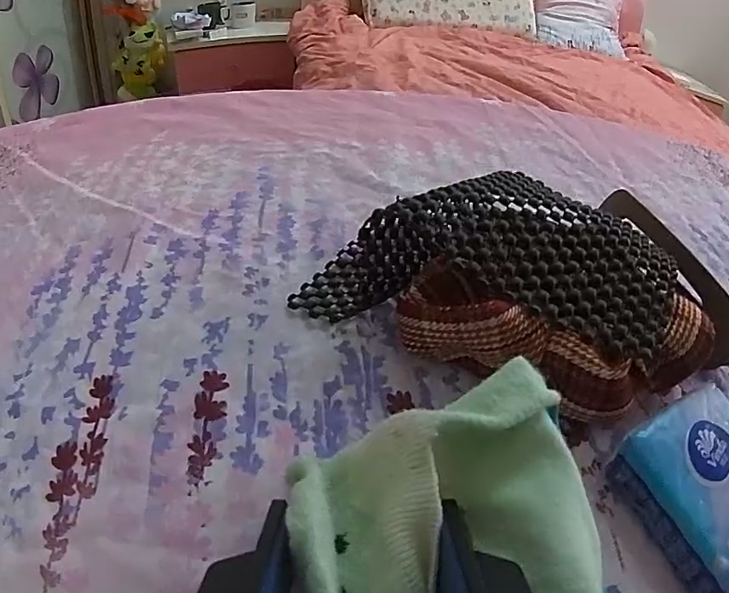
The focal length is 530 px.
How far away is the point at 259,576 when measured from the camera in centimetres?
7.9

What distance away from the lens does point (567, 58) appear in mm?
1697

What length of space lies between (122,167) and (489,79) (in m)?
1.301

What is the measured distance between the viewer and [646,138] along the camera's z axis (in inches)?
15.11

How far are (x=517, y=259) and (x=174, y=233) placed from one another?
145 millimetres

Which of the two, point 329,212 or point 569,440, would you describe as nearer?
point 569,440

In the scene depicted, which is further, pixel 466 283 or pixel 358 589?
pixel 466 283

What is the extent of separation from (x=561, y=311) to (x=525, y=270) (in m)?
0.018

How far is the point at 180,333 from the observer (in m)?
0.176

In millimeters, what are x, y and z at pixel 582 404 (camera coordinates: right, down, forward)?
(65, 30, 144)

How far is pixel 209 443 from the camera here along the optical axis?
14.2 cm

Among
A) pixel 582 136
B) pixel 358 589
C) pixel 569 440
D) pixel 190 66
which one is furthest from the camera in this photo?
pixel 190 66

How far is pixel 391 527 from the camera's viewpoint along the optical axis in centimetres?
9.8

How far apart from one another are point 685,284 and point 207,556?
0.185 m

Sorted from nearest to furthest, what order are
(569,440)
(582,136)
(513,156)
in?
(569,440) → (513,156) → (582,136)

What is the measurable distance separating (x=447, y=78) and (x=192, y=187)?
1.216 metres

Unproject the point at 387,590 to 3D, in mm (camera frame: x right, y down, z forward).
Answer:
(5, 58, 91)

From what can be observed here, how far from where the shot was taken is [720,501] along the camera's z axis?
0.365ft

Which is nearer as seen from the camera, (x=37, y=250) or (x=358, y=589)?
(x=358, y=589)

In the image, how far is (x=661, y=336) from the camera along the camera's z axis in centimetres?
14.4

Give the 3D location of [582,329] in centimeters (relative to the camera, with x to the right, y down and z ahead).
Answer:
(6.4, 0.8, 14.5)

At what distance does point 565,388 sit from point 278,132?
0.235 m

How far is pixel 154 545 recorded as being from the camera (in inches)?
4.59
